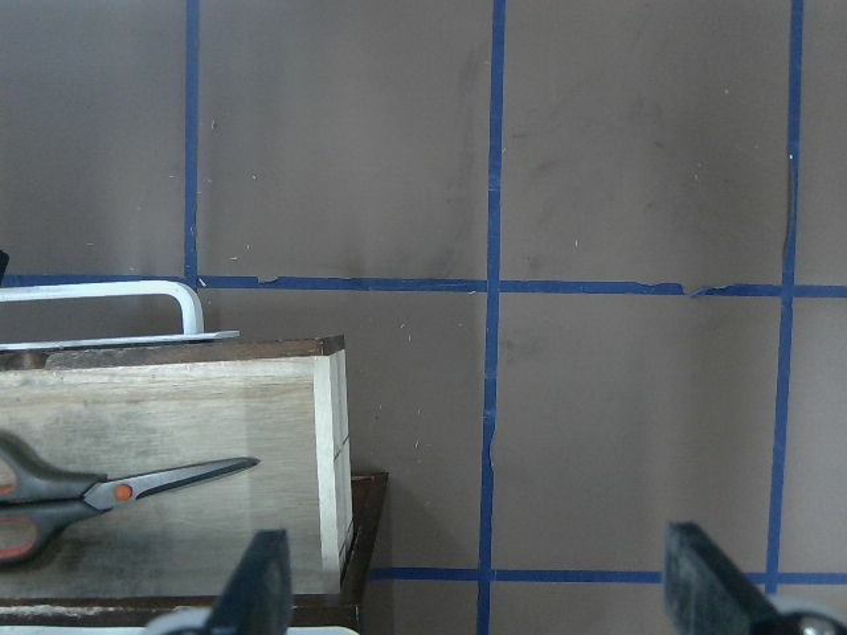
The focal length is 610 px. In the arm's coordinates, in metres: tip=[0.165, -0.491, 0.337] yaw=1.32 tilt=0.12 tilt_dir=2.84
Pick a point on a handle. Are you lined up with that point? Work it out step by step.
Handle: pixel (28, 525)
Spot straight below the gripper: (443, 395)
Gap right in the picture ~ -0.260 m
Gap up in the picture ~ -0.062 m
Picture right, in the arm's axes = (cos(yaw), sin(yaw)) = (cos(1.32), sin(1.32)) = (0.248, 0.969)
Picture up, in the arm's axes = (-sin(yaw), cos(yaw)) = (-0.969, 0.248)
Move = gap right * picture right + gap up * picture up = -0.260 * (0.248, 0.969) + (-0.062) * (-0.969, 0.248) = (-0.004, -0.267) m
Target = tip + move = (0.165, -0.491) + (-0.004, -0.267) = (0.161, -0.758) m
Distance to move = sqrt((-0.004)**2 + (-0.267)**2) = 0.267 m
Lined up (within 0.02 m)? 0.267 >= 0.02, so no
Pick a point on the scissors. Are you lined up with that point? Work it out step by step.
Scissors: pixel (45, 499)
Spot straight below the gripper: (443, 395)
Gap right in the picture ~ -0.249 m
Gap up in the picture ~ -0.046 m
Picture right, in the arm's axes = (cos(yaw), sin(yaw)) = (cos(1.32), sin(1.32)) = (0.248, 0.969)
Picture up, in the arm's axes = (-sin(yaw), cos(yaw)) = (-0.969, 0.248)
Move = gap right * picture right + gap up * picture up = -0.249 * (0.248, 0.969) + (-0.046) * (-0.969, 0.248) = (-0.017, -0.253) m
Target = tip + move = (0.165, -0.491) + (-0.017, -0.253) = (0.148, -0.744) m
Distance to move = sqrt((-0.017)**2 + (-0.253)**2) = 0.254 m
Lined up (within 0.02 m)? 0.254 >= 0.02, so no
